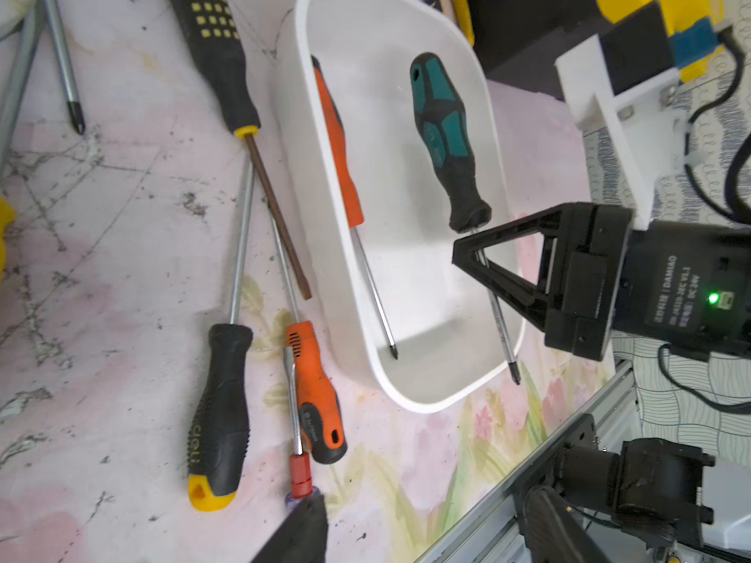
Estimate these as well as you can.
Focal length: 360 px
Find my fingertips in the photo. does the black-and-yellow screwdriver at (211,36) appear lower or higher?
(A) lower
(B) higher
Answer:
B
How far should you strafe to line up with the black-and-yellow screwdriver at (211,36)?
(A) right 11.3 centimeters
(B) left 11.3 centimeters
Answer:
B
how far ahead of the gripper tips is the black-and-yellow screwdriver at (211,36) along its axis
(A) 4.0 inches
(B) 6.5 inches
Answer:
B
